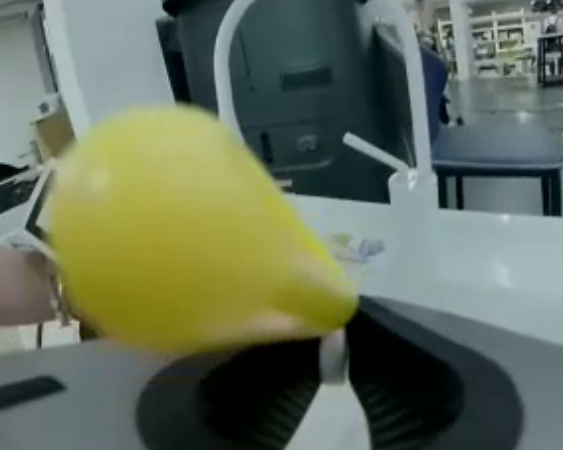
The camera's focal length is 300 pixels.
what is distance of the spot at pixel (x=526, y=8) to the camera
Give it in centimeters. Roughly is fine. The camera is 280 centimeters from the spot at pixel (x=526, y=8).
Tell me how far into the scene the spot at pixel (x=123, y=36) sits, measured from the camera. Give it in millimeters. It's roughly 632 millimeters from the lens.
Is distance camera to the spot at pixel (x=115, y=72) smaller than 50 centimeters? No.
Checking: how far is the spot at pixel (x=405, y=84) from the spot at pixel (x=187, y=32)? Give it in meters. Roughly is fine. Approximately 0.61 meters.
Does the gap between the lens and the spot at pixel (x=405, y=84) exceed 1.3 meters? No.
